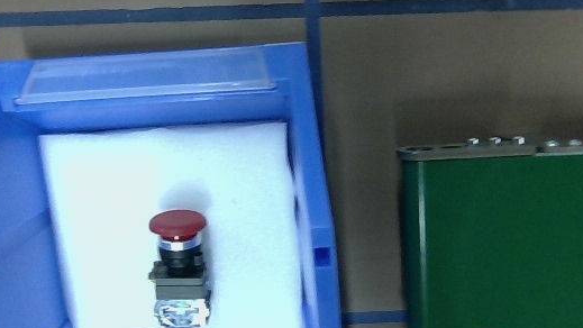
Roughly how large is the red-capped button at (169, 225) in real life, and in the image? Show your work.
Real size ≈ 3.6 cm
Edge pixels: (149, 225), (205, 225)
Size in the image = 205 - 149 = 56 px
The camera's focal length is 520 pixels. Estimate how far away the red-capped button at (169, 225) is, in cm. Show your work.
Depth = focal length × real size / size in the image = 520 × 3.6 / 56 = 33.4 cm
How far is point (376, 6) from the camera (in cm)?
37.5
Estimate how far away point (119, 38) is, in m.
0.38
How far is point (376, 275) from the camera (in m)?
0.40
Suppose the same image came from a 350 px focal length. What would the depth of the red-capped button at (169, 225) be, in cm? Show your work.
Depth = focal length × real size / size in the image = 350 × 3.6 / 56 = 22.5 cm
